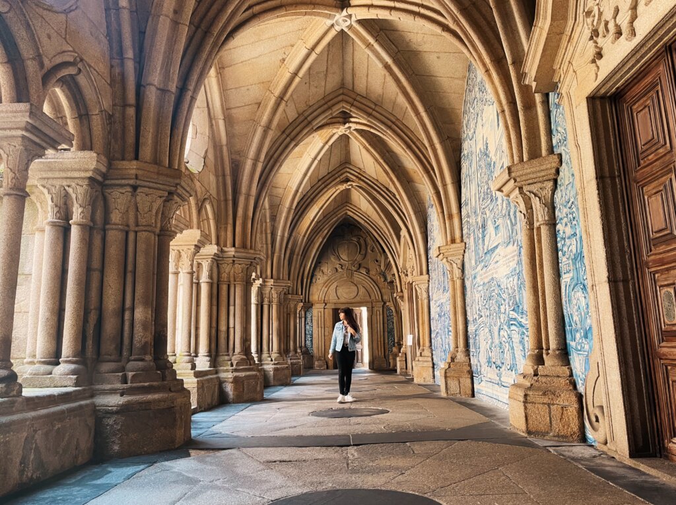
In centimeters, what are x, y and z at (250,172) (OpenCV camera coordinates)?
(-148, -135, 881)

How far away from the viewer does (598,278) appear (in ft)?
11.9

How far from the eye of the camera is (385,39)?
798cm

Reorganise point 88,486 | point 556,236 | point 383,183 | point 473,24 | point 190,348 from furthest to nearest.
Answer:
point 383,183 > point 190,348 > point 473,24 > point 556,236 > point 88,486

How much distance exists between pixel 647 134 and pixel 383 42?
5.44m

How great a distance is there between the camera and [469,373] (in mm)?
8266

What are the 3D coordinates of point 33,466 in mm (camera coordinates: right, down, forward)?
(-1850, 1299, 3164)

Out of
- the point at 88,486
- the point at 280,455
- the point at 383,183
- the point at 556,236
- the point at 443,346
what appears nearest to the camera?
the point at 88,486

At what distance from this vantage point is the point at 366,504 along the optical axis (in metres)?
2.54

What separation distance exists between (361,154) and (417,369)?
572 cm

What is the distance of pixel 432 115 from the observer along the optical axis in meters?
8.71

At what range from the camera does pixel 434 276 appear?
11.7 meters

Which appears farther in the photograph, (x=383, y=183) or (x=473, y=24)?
(x=383, y=183)

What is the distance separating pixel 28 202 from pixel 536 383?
5.43 m

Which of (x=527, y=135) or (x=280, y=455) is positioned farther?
(x=527, y=135)

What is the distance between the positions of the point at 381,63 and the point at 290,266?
32.3 feet

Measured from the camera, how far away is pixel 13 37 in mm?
3447

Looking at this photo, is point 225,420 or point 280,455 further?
point 225,420

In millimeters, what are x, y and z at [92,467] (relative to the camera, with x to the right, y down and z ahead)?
(-1737, 1520, 3680)

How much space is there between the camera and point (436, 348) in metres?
11.4

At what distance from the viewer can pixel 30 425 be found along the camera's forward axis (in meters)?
3.20

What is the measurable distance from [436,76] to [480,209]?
2.41 metres

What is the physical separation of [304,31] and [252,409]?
18.1 feet
